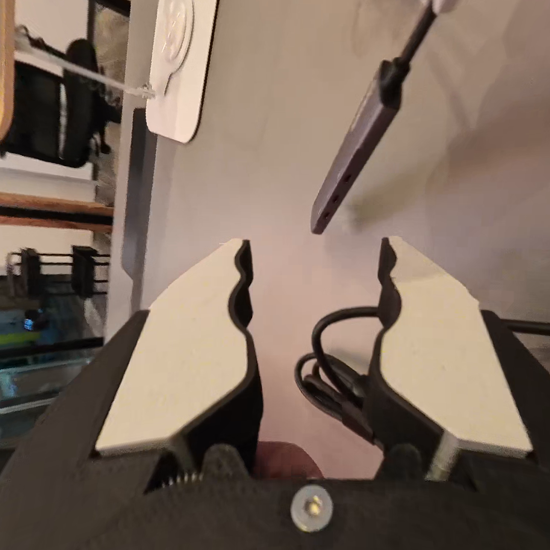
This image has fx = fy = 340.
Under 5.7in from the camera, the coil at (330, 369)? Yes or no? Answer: no
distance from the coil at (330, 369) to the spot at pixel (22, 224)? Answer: 111.8in
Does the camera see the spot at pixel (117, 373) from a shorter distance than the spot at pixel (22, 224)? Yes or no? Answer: yes
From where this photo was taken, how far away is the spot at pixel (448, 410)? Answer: 2.5in
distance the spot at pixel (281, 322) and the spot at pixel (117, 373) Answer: 7.8in
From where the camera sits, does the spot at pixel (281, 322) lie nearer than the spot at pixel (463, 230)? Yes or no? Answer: no
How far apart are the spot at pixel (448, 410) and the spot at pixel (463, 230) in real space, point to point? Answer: 4.7in
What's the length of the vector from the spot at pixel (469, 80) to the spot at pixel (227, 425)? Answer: 7.0in
